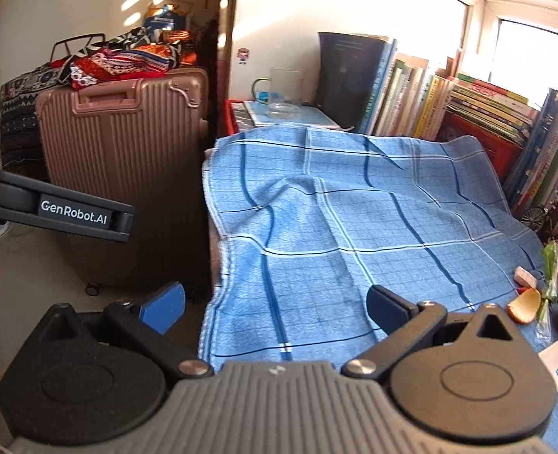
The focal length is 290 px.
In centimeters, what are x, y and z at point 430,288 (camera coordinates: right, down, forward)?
(16.4, 6.8, 27.5)

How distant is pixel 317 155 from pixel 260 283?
0.246 metres

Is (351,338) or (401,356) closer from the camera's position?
(401,356)

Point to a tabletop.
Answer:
[214, 240]

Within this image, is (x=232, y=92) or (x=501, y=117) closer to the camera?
(x=501, y=117)

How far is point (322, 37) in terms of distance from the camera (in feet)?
1.837

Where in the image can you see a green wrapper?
(550, 275)

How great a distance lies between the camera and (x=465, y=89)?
0.535 m

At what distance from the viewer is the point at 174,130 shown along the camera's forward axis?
2.059 ft

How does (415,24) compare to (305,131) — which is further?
(415,24)

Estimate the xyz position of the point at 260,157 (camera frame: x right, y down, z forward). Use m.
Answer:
(-0.027, -0.098, 0.398)

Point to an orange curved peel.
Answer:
[525,306]

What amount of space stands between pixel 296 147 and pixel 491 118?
1.493ft

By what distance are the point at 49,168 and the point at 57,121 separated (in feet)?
0.491

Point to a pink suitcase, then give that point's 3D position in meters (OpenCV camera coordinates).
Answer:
(127, 170), at (-0.394, -0.143, 0.666)

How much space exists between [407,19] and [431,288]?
0.738 metres

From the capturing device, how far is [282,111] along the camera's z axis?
22.09 inches

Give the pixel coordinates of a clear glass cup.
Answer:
(284, 91)

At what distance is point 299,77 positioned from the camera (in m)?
0.512

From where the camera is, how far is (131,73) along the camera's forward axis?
0.558 m

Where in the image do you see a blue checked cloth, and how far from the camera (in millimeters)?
(339, 232), 340 millimeters

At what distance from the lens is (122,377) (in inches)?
1.89

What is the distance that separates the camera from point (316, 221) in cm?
35.5
